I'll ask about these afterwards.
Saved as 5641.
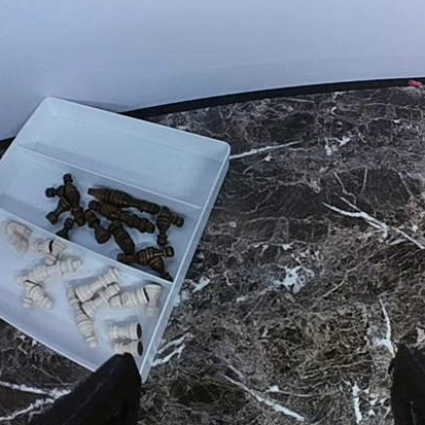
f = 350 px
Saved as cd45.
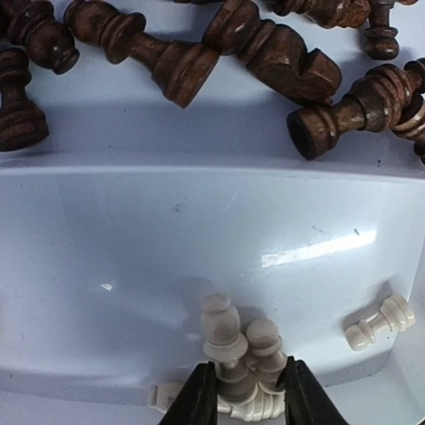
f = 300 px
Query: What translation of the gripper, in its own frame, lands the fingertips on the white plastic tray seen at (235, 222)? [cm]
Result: left: 0.5 centimeters, up: 4.8 centimeters, forward: 1.9 centimeters
